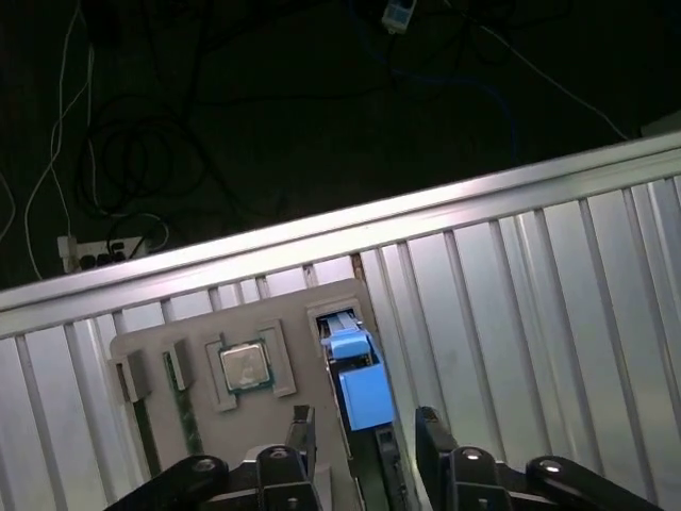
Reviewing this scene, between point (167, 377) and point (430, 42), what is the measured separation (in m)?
1.188

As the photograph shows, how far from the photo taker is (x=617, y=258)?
355mm

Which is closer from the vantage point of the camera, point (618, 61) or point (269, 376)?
point (269, 376)

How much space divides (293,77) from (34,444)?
3.504 ft

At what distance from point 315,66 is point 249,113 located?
22.6 centimetres

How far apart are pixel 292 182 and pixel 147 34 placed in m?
0.572

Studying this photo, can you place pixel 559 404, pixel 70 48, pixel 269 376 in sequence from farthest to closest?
pixel 70 48
pixel 559 404
pixel 269 376

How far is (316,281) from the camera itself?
34.4 cm

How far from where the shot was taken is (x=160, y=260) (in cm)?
33.9

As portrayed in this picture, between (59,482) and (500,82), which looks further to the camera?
(500,82)

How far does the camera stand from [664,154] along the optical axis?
0.356 m

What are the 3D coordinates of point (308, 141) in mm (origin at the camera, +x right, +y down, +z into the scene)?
(-91, -334, 1171)

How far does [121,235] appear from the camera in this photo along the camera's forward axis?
115.7 cm

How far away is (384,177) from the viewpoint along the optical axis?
46.47 inches

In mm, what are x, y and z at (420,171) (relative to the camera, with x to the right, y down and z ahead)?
(226, -251, 1186)

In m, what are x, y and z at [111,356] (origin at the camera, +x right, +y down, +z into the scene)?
(-0.182, 0.075, 0.332)

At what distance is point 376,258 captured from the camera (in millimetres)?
347

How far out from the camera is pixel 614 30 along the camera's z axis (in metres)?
1.209

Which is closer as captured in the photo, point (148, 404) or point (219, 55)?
point (148, 404)

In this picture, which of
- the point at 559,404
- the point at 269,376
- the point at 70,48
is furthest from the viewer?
the point at 70,48

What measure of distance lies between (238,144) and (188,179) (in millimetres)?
169

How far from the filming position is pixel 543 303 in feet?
1.155

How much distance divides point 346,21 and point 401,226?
1.042 meters
